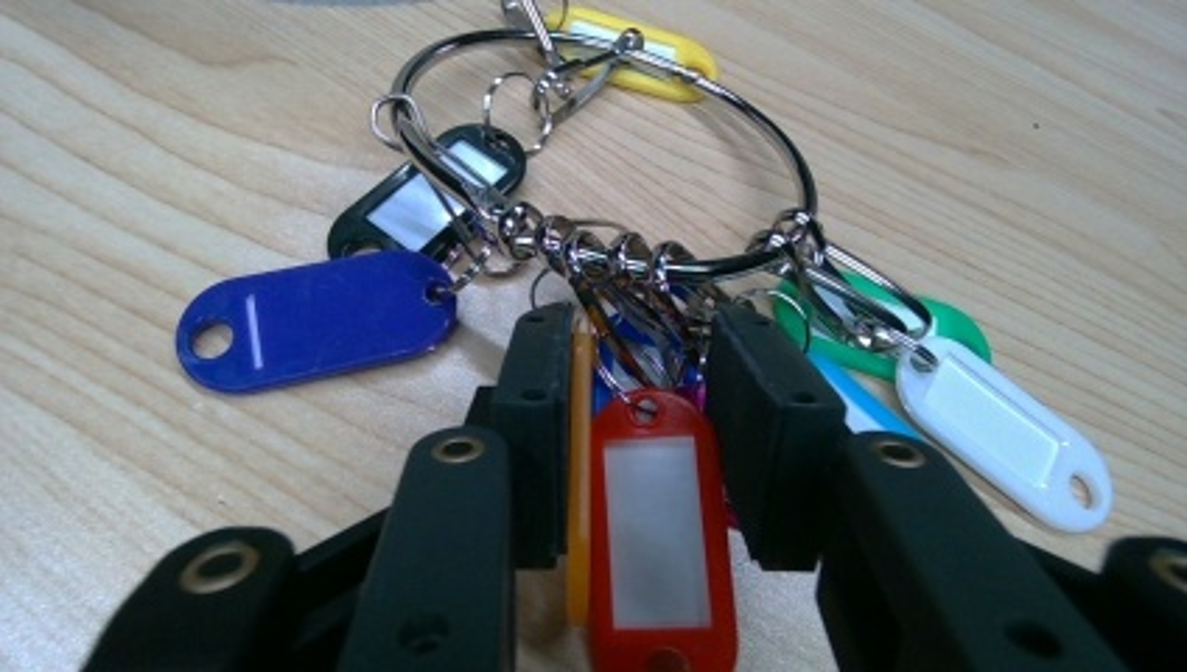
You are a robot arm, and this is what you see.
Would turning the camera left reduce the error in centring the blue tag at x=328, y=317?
yes

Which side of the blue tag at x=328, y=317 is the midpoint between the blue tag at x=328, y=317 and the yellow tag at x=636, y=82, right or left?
right

